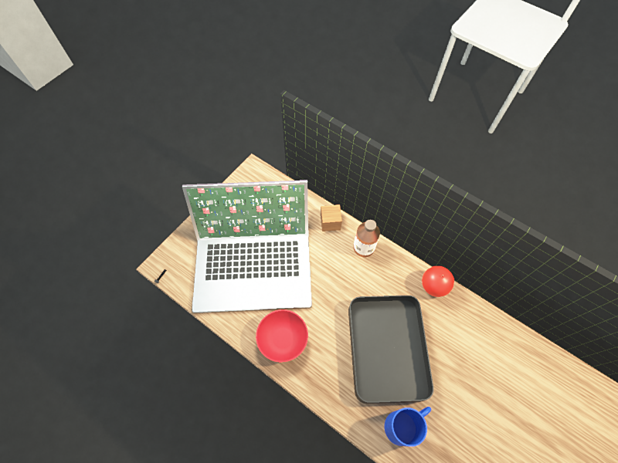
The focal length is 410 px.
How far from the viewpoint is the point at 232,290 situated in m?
1.14

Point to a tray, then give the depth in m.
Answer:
[389,349], 1.078 m

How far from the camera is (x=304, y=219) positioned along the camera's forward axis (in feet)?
3.84

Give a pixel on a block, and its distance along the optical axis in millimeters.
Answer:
[331, 217], 1195 millimeters

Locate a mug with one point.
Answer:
(406, 427)

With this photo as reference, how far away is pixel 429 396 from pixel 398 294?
0.895 feet

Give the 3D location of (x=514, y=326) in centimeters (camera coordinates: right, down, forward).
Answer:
(55.2, 25.5, 111.1)

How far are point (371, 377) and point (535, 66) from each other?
1.64 metres

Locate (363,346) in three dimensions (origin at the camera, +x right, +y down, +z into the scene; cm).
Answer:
(14.3, 30.1, 108.3)

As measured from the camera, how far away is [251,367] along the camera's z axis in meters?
1.71

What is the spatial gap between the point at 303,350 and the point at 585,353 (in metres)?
0.97

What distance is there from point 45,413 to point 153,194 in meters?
1.05

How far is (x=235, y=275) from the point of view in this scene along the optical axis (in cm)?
116.0

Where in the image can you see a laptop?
[250, 246]

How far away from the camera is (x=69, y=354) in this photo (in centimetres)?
173.3

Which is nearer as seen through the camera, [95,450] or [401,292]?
[401,292]

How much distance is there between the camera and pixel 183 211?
2.05 metres

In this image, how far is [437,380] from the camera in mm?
1048

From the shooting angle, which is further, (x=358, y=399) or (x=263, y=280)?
(x=263, y=280)

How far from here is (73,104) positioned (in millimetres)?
2364

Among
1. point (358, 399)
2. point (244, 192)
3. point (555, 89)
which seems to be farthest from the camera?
point (555, 89)
